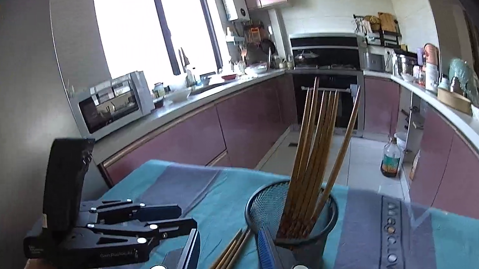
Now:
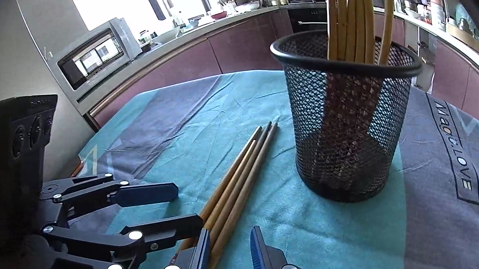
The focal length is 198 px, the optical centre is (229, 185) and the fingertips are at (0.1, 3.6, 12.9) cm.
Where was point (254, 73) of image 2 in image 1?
[244, 173]
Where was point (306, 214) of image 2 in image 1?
out of view
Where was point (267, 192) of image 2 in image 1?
out of view
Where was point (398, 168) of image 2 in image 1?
[329, 268]
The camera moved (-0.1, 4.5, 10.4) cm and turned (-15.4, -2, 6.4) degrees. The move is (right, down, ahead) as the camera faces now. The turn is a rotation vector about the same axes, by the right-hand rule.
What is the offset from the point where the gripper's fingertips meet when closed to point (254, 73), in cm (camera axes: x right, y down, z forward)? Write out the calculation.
Match in image 1: (244, 173)
Lens distortion: too large to triangulate
Estimated depth ≈ 28.0 cm
Right of the camera ≈ 4.1 cm
Down from the camera ≈ -18.2 cm
Offset = (right, down, depth) - fingertips = (4.1, -18.2, 28.0) - (0.1, 3.6, 12.9) = (4.0, -21.8, 15.1) cm
Would closing now pinch that exact spot? no
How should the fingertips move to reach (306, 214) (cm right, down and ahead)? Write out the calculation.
Match in image 1: out of view, so can't triangulate
Estimated depth ≈ 12.9 cm
Right of the camera ≈ 5.4 cm
Down from the camera ≈ 2.0 cm
Offset = (right, down, depth) - fingertips = (5.4, 2.0, 12.9) - (0.1, 3.6, 12.9) = (5.3, -1.6, 0.0) cm
Would closing now pinch that exact spot? no
